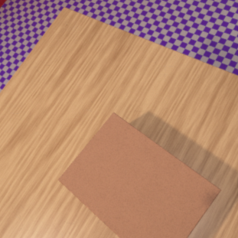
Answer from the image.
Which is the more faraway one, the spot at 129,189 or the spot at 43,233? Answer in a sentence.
My answer is the spot at 43,233.
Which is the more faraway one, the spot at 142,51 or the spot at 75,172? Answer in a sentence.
My answer is the spot at 142,51.
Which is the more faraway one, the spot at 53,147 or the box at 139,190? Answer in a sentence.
My answer is the spot at 53,147.
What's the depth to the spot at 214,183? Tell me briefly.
Estimated at 30.6 cm.
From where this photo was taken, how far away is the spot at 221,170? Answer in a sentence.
The camera is 30.9 cm from the spot at 221,170.
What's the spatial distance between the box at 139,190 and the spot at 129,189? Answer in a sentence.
It's about 1.0 cm.
